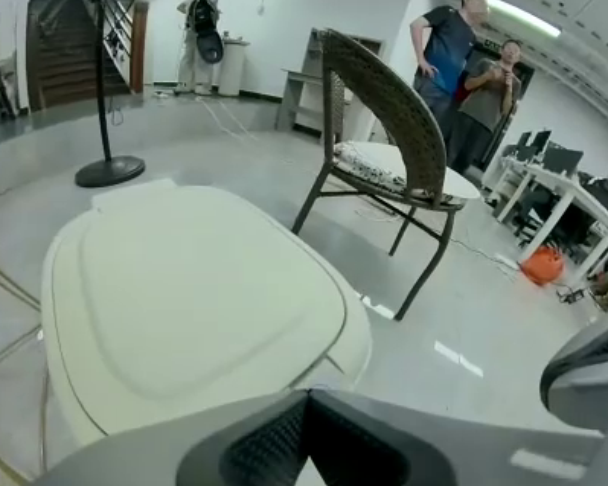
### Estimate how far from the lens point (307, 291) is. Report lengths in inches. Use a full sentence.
Point (307, 291) lies at roughly 6.3 in from the camera.

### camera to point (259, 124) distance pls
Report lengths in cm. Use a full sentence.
In this image, the depth of point (259, 124) is roughly 243.3 cm.

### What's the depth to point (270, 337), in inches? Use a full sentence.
Looking through the camera, point (270, 337) is about 4.9 in away.

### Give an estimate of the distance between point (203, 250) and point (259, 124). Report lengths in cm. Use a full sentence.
The distance of point (203, 250) from point (259, 124) is about 265.6 cm.

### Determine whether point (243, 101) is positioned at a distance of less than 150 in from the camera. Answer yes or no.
Yes

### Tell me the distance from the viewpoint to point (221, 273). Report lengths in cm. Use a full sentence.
Point (221, 273) appears at a camera distance of 15.7 cm.

